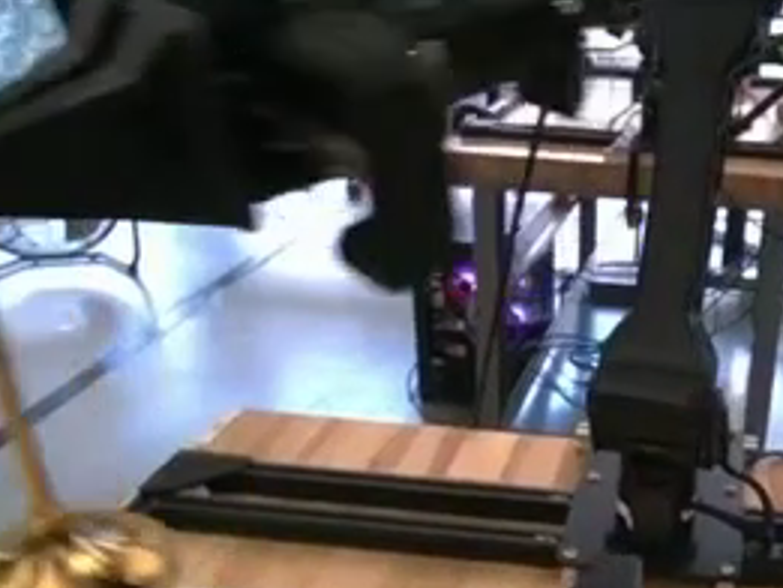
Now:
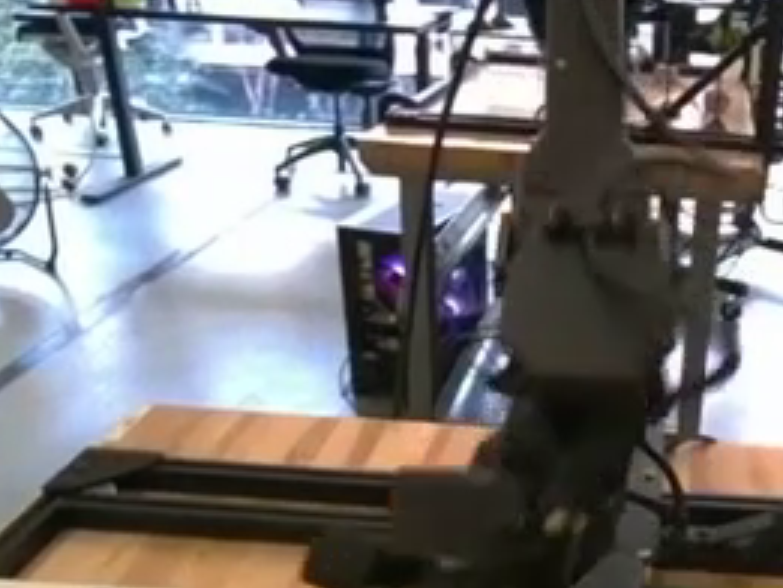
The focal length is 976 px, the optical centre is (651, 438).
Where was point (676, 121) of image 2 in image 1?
[747, 133]
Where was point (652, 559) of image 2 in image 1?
[734, 576]
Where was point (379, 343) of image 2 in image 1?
[447, 349]
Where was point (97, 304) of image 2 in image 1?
[176, 307]
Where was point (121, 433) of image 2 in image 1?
[211, 436]
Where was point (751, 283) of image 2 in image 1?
out of view
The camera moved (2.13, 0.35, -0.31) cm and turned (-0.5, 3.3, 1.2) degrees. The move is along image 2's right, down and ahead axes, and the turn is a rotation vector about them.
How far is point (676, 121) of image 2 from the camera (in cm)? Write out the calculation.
Match in image 1: (747, 133)
Lens distortion: small
With the camera's turn undone = (747, 133) rotated by (0.5, -3.3, -1.2) degrees = (684, 123)
Shift in x = 684 - 676 = 8 px, too small to triangulate
Depth by eye ≈ 216.7 cm
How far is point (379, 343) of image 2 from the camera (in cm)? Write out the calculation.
Match in image 1: (447, 349)
Lens distortion: small
With the camera's turn undone = (447, 349) rotated by (0.5, -3.3, -1.2) degrees = (385, 344)
Shift in x = 385 - 379 = 6 px, too small to triangulate
Depth by eye ≈ 261.9 cm
